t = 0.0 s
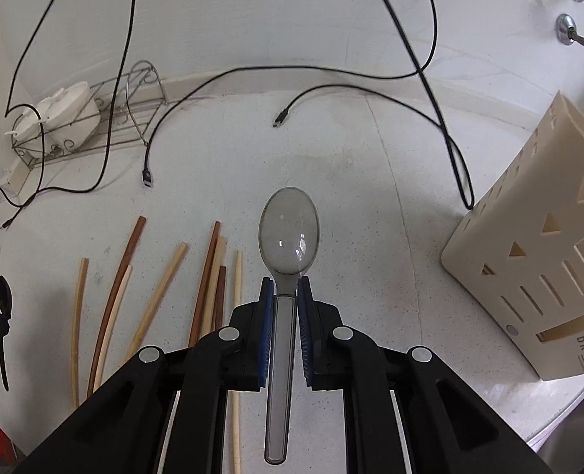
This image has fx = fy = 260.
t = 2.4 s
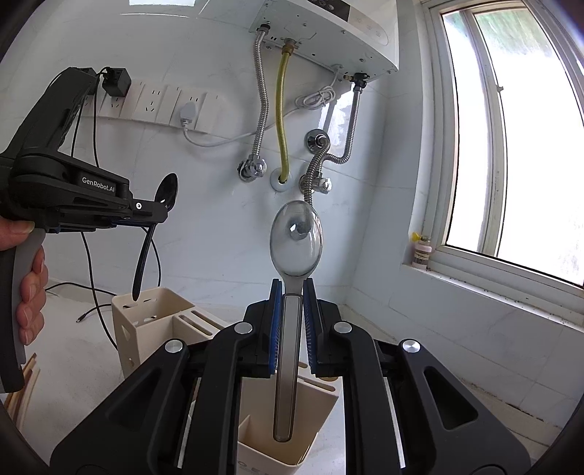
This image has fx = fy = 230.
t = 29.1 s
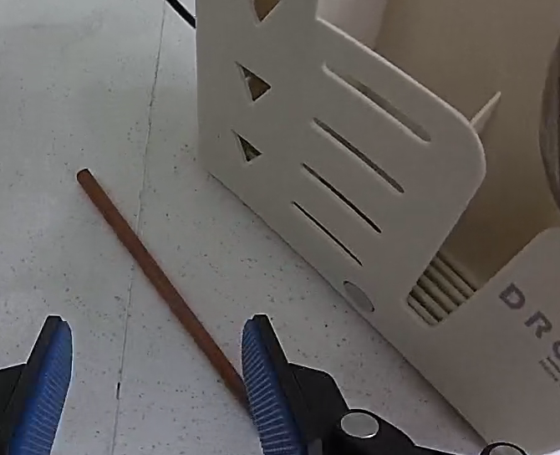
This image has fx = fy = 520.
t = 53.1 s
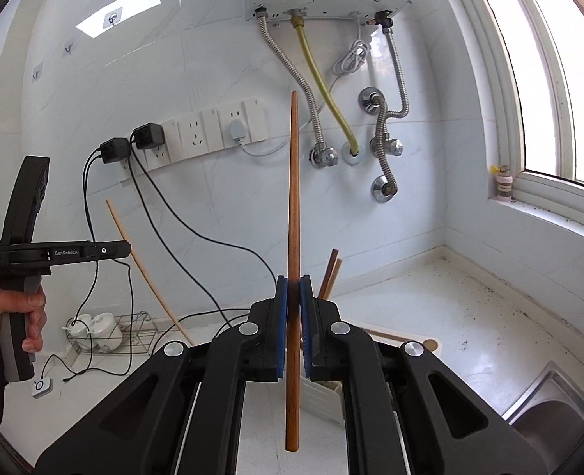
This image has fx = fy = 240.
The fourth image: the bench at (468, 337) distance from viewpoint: 34.5 centimeters
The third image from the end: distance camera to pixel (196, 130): 38.3 centimeters
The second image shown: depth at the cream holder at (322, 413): 12.1 centimeters
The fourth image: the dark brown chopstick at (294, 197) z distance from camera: 15.1 centimeters
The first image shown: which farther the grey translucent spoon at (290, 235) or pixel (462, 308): pixel (462, 308)
